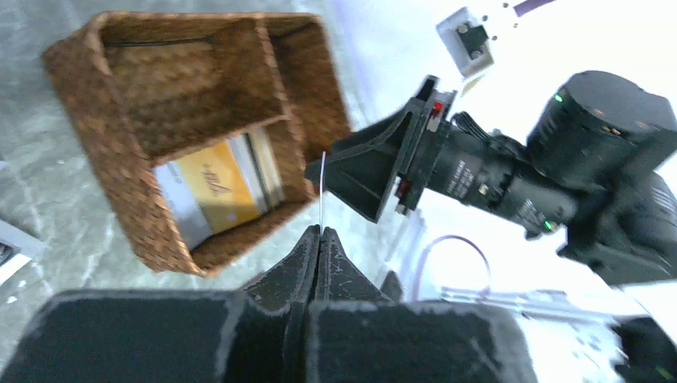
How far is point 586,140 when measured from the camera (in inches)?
7.92

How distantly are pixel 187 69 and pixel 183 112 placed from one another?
0.145 feet

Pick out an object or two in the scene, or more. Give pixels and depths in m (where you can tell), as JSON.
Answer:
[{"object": "thin white credit card", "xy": [322, 187]}, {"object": "credit cards", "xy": [214, 188], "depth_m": 0.338}]

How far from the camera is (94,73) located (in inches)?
8.55

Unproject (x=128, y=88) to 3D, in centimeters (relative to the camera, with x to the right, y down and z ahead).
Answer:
(-17.8, -8.9, 29.2)

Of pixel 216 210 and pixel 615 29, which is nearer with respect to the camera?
pixel 216 210

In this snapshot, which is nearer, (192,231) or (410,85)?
(192,231)

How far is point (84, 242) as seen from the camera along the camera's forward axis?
0.856 feet

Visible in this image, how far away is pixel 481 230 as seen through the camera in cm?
76.3

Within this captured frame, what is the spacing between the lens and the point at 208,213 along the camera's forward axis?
333 millimetres

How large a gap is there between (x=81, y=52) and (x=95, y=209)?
118 millimetres

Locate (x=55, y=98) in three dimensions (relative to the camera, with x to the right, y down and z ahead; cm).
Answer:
(-20.8, -7.0, 25.0)

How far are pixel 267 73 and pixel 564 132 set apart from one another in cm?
25.9

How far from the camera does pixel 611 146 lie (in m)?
0.199

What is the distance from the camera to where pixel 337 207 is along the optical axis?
535 millimetres

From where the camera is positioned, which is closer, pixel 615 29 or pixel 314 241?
pixel 314 241

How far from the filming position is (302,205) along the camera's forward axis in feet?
1.184

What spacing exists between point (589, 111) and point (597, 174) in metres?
0.051
